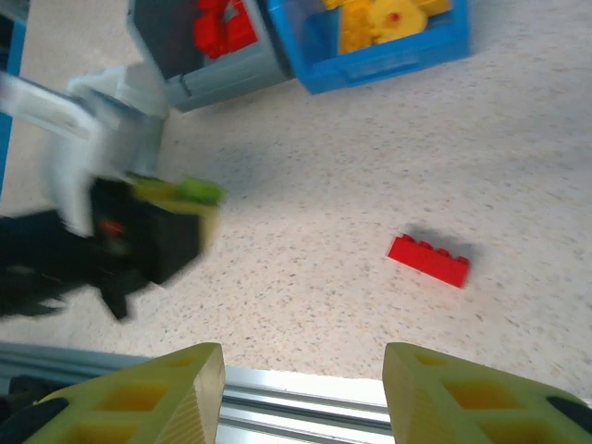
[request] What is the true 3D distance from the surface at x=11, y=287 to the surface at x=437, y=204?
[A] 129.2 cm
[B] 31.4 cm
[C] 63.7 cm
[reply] [B] 31.4 cm
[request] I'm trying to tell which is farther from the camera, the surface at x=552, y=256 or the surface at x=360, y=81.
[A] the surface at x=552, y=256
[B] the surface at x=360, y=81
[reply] [B] the surface at x=360, y=81
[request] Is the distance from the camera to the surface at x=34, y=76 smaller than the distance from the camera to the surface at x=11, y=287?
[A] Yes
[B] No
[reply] [B] No
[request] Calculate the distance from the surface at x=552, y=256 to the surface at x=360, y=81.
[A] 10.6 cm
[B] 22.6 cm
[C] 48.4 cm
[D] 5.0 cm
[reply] [B] 22.6 cm
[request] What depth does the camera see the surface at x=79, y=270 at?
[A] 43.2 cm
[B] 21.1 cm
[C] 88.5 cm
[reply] [B] 21.1 cm
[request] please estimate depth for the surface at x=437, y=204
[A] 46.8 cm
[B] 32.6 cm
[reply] [B] 32.6 cm
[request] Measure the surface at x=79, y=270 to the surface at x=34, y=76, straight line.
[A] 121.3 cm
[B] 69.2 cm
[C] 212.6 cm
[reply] [B] 69.2 cm
